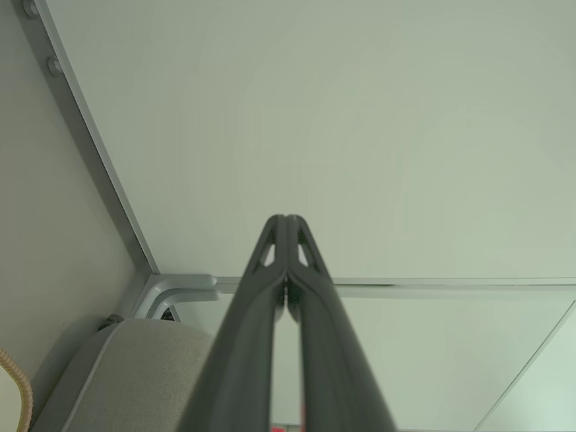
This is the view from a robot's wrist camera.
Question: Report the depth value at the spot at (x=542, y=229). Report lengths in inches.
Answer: Approximately 26.0 inches.

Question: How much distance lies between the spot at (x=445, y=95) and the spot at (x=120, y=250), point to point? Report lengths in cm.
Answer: I get 75.3 centimeters.

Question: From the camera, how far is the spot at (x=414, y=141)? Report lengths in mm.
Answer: It's 574 millimeters away.

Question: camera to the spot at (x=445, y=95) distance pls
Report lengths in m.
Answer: Around 0.514 meters.

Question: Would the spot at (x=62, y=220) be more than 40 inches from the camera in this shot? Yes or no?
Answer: No.

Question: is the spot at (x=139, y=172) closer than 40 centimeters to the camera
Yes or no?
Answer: No.

